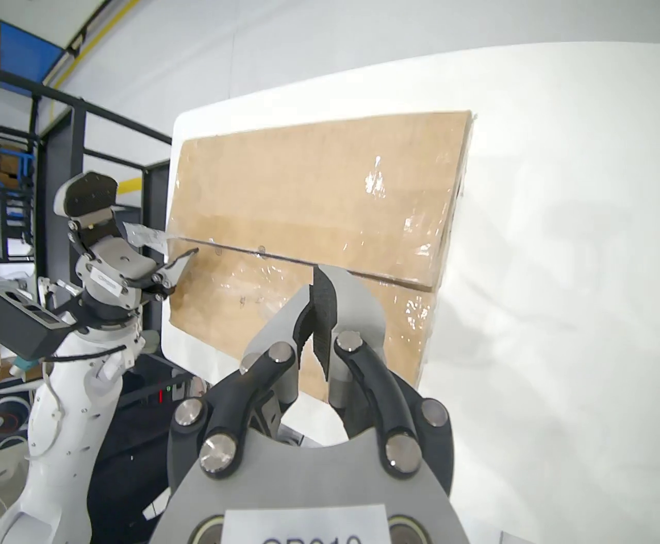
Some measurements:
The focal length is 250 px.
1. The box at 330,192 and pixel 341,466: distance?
0.189 metres
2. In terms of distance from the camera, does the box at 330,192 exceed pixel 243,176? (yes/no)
No
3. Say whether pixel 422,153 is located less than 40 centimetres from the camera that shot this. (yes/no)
Yes
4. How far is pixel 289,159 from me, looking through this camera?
0.231 metres
